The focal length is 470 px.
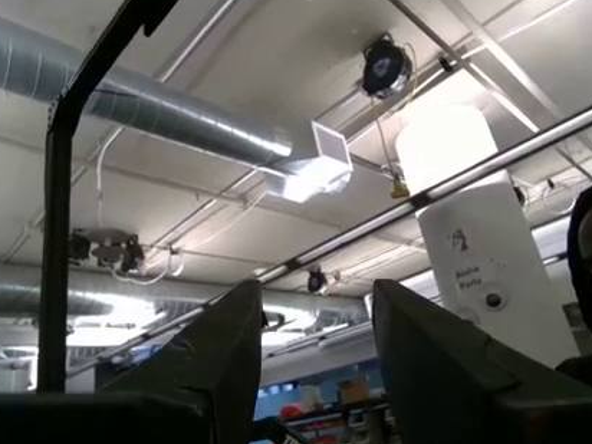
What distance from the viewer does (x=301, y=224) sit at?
147.42 inches

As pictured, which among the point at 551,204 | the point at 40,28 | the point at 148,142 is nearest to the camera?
the point at 40,28

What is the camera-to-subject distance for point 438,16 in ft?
7.068

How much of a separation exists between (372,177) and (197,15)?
1775 mm

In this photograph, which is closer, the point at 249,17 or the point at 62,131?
the point at 62,131

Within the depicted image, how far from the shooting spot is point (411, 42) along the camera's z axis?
2.295 m

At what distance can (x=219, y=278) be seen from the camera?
14.290 ft

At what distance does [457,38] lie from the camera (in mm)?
2287

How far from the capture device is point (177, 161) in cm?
279.6

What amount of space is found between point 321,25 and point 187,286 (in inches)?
109.16

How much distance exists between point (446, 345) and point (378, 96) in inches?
94.60

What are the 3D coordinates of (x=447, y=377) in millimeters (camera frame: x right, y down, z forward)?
(23, 24, 72)

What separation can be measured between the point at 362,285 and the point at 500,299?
2.686 metres

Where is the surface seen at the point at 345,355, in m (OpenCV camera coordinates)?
(0.497, 1.351, 4.736)

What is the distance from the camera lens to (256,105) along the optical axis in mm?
2477

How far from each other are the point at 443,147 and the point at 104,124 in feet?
6.141

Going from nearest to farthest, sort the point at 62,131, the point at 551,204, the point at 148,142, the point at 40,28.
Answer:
the point at 62,131 → the point at 40,28 → the point at 148,142 → the point at 551,204

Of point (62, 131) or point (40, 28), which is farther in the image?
point (40, 28)

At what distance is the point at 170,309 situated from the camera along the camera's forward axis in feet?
13.150

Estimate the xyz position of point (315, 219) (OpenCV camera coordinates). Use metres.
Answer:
(0.150, -0.023, 3.721)

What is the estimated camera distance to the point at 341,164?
2.540 m

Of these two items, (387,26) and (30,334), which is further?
(30,334)

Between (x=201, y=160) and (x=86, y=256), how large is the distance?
1.199 metres
